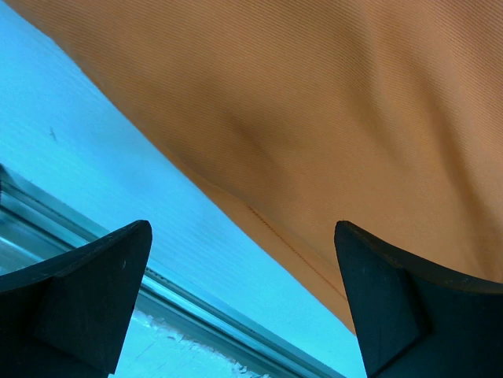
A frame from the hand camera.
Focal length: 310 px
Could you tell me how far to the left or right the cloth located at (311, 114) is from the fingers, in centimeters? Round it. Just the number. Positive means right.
4
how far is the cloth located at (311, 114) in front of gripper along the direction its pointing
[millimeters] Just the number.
73
